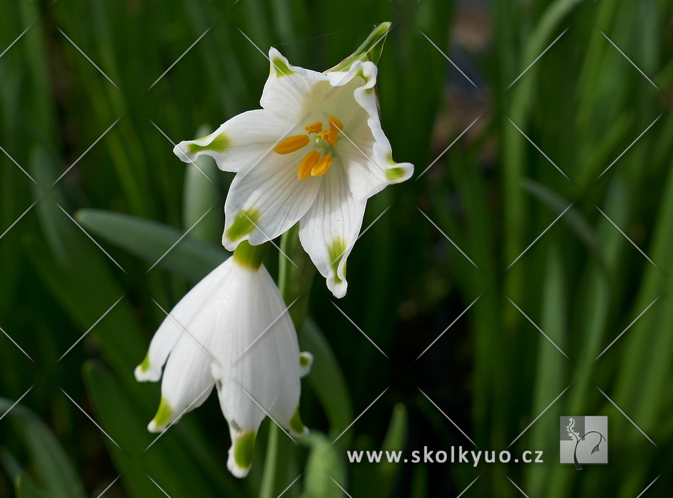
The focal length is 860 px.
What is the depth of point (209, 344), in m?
0.084
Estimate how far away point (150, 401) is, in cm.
12.3
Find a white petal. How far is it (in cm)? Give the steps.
Pixel: (258, 360)
Endpoints: (254, 430), (263, 268)
Size in the image = sqrt((263 - 254)^2 + (430 - 268)^2) = 162 px
Real size ≈ 1.6 cm
Depth = focal length * real size / size in the image = 860 * 1.6 / 162 = 8.5 cm
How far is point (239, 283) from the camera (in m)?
0.083
